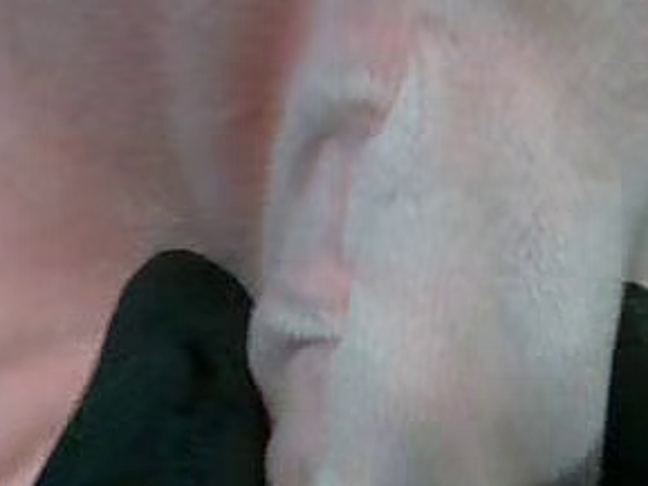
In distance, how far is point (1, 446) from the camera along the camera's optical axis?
10.8cm

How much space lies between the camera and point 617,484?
6.4 cm

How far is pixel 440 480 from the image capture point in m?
0.060

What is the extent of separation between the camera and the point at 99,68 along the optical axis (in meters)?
0.090

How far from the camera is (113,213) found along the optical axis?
0.327ft

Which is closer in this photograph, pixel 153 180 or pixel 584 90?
pixel 584 90

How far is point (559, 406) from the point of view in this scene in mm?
64

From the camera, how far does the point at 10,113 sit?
99 millimetres

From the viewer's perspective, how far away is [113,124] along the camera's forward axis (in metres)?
0.094

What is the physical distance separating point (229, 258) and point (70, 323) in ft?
0.091

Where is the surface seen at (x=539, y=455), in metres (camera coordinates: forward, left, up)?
(0.064, -0.015, -0.015)

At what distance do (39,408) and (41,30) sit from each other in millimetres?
44

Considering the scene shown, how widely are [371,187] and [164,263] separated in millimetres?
33

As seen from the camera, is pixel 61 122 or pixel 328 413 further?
pixel 61 122

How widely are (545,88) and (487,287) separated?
0.050 ft

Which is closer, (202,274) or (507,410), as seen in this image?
(507,410)

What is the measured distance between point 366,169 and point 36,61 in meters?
0.046

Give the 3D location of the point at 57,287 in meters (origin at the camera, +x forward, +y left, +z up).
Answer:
(0.107, 0.031, -0.005)

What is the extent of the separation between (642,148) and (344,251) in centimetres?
2.4

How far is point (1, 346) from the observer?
0.358 feet

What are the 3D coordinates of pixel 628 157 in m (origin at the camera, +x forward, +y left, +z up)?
(0.068, -0.023, 0.006)
